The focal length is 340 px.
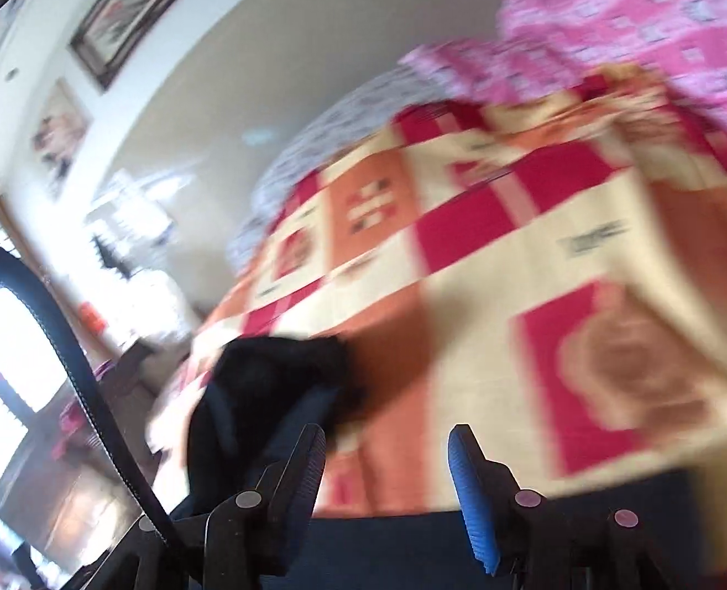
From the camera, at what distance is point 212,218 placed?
5.059 feet

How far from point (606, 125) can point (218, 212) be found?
5.169ft

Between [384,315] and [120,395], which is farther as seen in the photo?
[120,395]

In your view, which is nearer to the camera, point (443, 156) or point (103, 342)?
point (443, 156)

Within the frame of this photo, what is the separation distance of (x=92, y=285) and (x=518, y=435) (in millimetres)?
2676

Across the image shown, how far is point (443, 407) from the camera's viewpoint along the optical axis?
0.850 ft

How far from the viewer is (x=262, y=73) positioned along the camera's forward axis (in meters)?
1.16

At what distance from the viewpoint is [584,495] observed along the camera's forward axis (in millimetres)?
127

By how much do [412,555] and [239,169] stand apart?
1557mm

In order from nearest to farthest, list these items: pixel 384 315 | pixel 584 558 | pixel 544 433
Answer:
pixel 584 558 < pixel 544 433 < pixel 384 315

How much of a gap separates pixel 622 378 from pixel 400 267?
0.900 ft

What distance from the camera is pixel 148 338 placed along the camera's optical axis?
5.543ft

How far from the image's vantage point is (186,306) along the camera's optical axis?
161.3cm

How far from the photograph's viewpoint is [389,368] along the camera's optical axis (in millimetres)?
338

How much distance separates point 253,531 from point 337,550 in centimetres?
19.4

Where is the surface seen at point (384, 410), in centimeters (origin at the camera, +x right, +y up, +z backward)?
(1.9, -10.7, -30.2)

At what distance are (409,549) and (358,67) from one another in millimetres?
1423

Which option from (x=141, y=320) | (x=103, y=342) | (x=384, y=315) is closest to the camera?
(x=384, y=315)

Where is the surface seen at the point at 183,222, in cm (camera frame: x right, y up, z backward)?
(-93.0, 40.6, -157.3)

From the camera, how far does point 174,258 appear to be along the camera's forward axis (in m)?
1.69

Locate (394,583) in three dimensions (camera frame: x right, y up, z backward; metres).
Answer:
(0.017, -0.177, -0.155)

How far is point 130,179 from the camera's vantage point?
4.825 feet

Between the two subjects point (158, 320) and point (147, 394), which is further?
point (147, 394)
